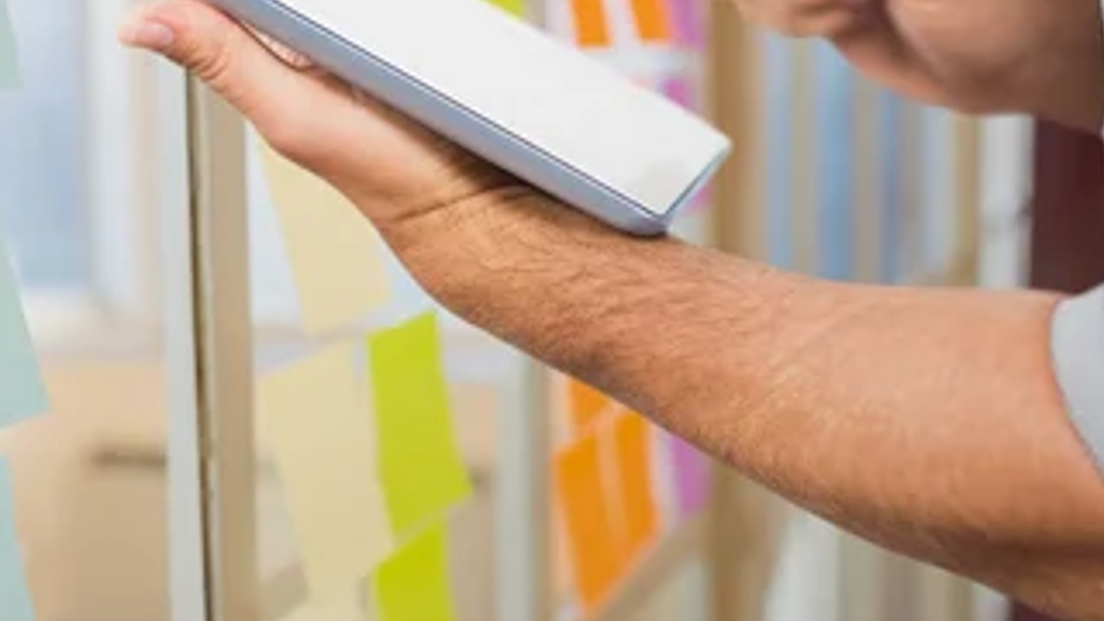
For this image, determine the depth of the spot at (688, 384). Give it in cm.
=> 55.3 cm
From where this photo was taken, how far away is the yellow sticky note seen at (326, 467)? Give it in cm.
=> 75.7 cm
How long would a straight line from the orange sticky note seen at (588, 522) to the lime green sticky note seen at (415, 426) be? Give it in cm.
=> 22.1 cm
